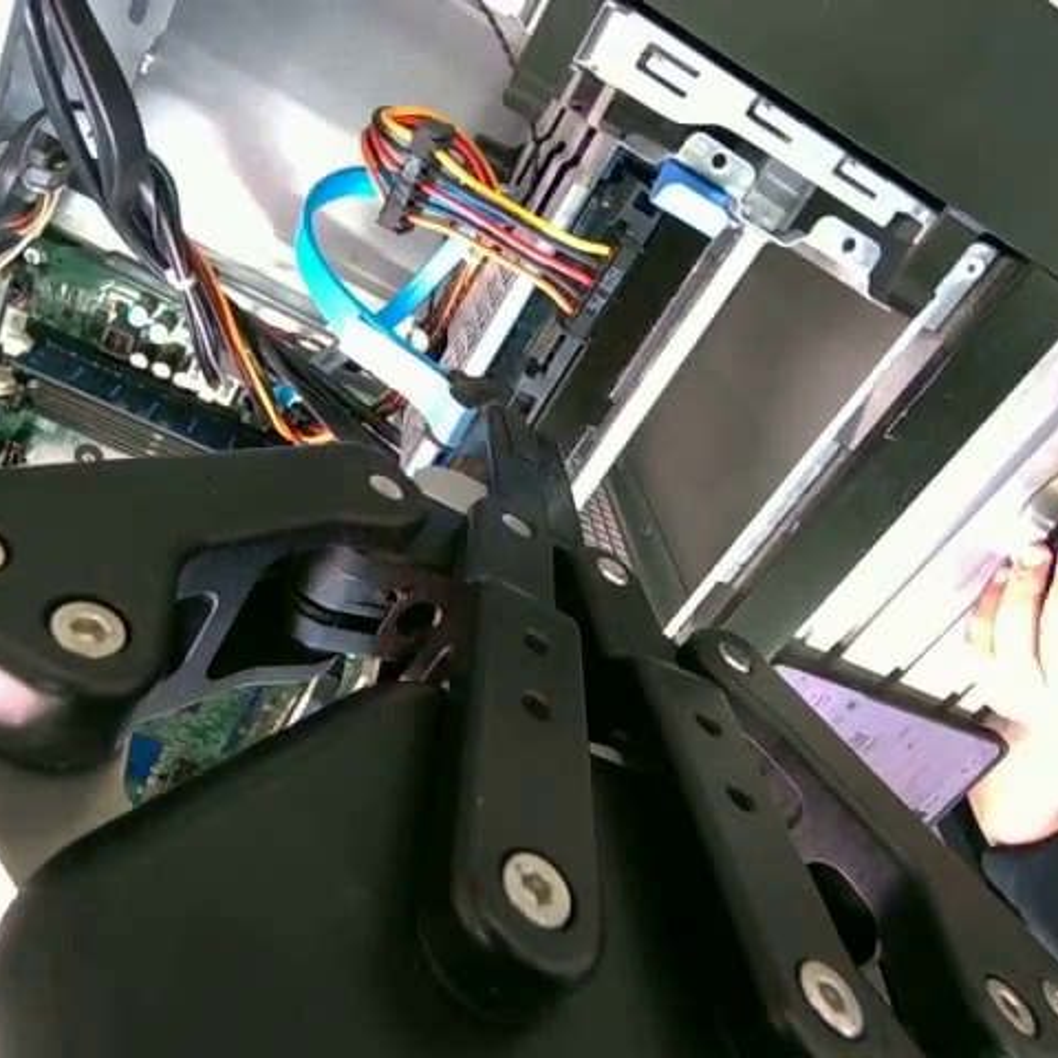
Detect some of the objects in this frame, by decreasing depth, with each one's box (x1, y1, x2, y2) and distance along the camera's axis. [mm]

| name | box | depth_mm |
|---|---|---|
| smartphone | [778, 666, 1005, 827] | 475 |
| green circuit board | [128, 685, 304, 805] | 452 |
| green circuit board | [24, 240, 190, 357] | 335 |
| black cable bundle | [249, 326, 401, 454] | 299 |
| black cable bundle | [24, 0, 231, 381] | 208 |
| blue ribbon cable | [295, 168, 469, 445] | 163 |

